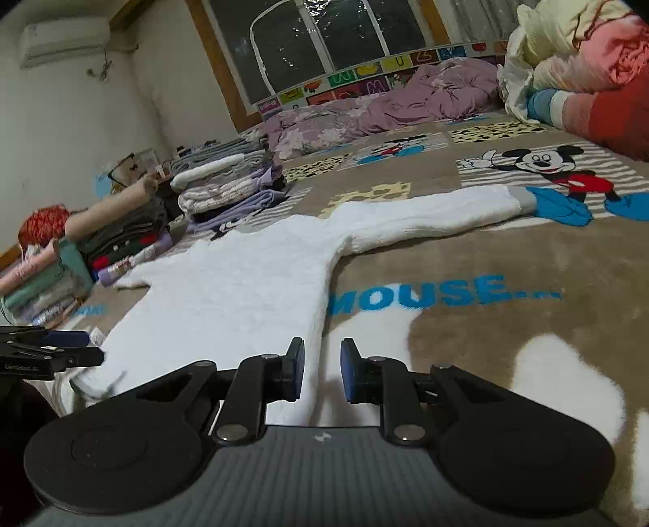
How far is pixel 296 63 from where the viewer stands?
5.137 feet

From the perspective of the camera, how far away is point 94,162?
153.5cm

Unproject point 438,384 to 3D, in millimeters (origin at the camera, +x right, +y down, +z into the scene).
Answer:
(34, 32, 78)

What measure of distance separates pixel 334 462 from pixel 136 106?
274.2 centimetres

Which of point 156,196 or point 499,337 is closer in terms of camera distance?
point 499,337

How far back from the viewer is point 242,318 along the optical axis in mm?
253

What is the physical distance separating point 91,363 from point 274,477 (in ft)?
0.794

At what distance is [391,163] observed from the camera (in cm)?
62.9

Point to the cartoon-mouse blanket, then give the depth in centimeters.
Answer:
(487, 260), 21.5 centimeters

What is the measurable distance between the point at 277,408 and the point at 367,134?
55.78 inches

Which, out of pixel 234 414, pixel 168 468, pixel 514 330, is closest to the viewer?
pixel 168 468

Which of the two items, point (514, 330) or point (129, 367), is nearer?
point (514, 330)

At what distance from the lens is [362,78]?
1.489 metres

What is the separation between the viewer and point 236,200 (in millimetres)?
674

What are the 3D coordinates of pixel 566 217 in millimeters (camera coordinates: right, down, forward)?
(235, -54, 215)

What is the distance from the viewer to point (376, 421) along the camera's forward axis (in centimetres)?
13.9

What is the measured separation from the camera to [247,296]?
28.1 centimetres

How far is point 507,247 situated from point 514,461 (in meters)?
0.222

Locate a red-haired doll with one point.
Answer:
[41, 227]

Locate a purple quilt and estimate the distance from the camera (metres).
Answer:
(406, 97), 1.295 metres
